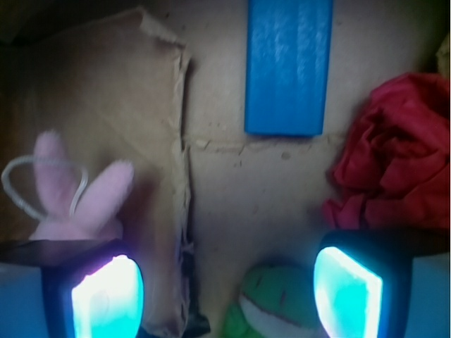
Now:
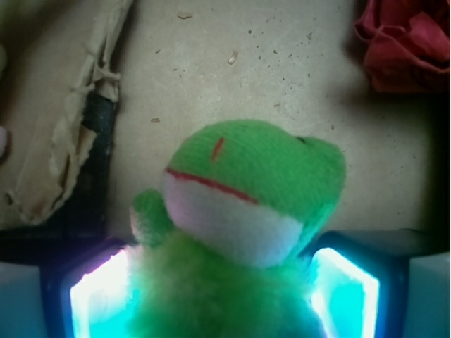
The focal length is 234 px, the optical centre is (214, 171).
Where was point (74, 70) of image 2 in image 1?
[167, 231]
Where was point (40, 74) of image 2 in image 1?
[148, 232]
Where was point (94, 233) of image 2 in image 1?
[194, 310]
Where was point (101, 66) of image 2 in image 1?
[183, 239]
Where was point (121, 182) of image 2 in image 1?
[203, 283]
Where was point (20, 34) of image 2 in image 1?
[128, 209]
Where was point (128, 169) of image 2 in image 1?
[206, 276]
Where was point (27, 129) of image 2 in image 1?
[149, 263]
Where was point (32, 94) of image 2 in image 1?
[146, 243]
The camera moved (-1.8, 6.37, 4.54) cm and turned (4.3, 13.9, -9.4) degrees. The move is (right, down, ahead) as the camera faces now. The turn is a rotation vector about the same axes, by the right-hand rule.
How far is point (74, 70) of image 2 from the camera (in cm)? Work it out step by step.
In image 1: (167, 231)
Lens distortion: too large to triangulate
Depth by eye ≈ 6.6 cm
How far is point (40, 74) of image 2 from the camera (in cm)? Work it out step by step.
In image 1: (148, 232)
Lens distortion: too large to triangulate
Depth by eye ≈ 6.7 cm
